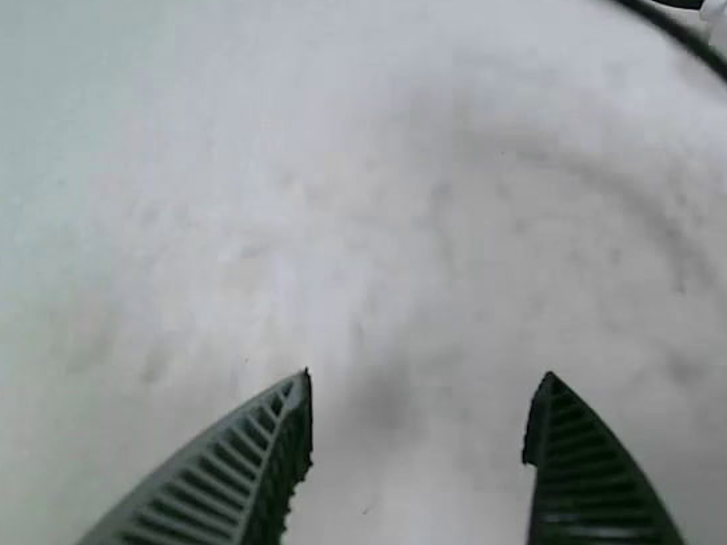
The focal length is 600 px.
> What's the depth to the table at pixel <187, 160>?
24.4 centimeters
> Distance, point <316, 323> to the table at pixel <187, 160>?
9.4 centimeters
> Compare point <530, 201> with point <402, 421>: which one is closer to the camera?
point <402, 421>
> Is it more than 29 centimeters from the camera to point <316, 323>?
no
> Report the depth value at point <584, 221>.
20.3 centimeters
